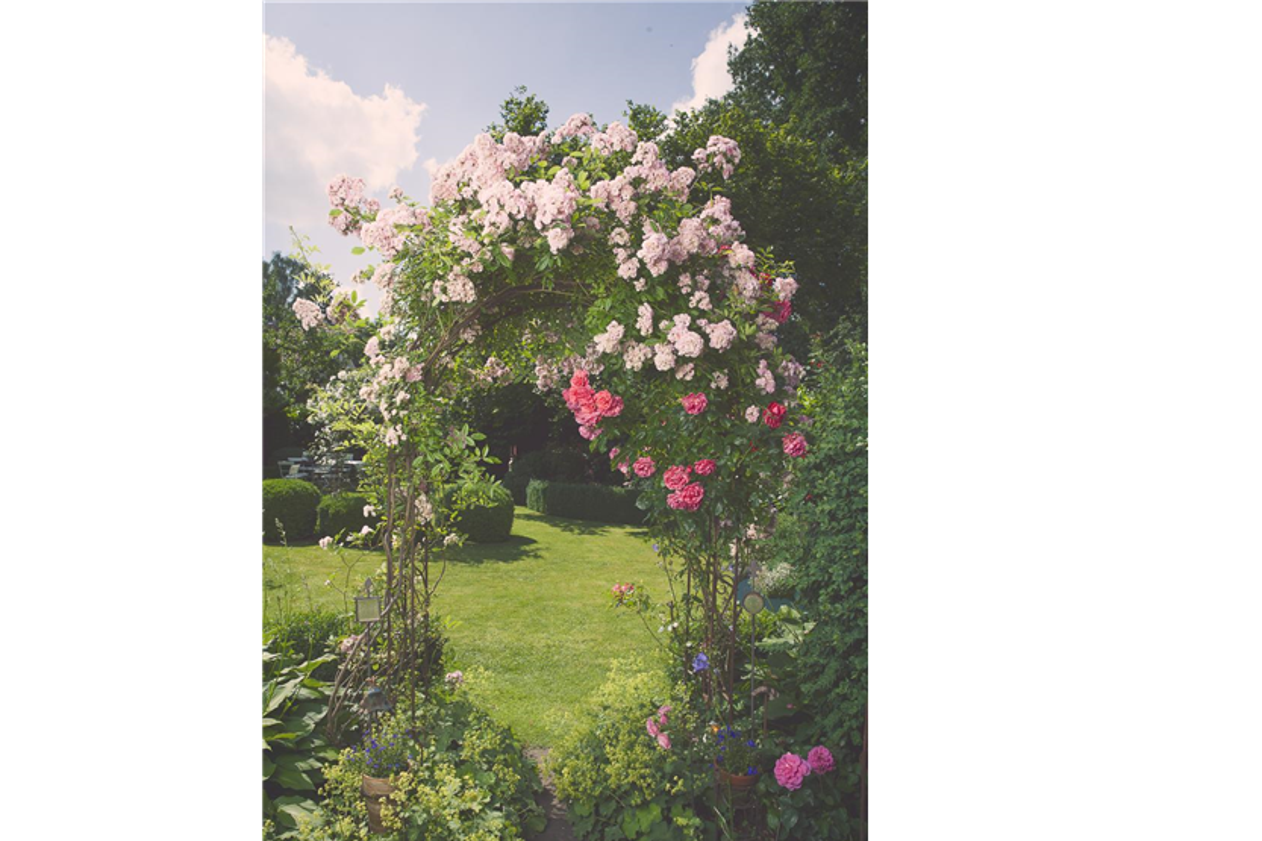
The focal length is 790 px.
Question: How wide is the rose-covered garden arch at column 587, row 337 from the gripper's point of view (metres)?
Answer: 2.202 metres

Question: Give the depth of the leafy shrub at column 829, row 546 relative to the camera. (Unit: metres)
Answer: 3.033 metres

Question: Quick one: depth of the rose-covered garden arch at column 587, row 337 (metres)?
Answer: 3.325 metres

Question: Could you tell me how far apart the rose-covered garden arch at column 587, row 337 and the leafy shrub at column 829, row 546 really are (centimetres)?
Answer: 127.8 centimetres

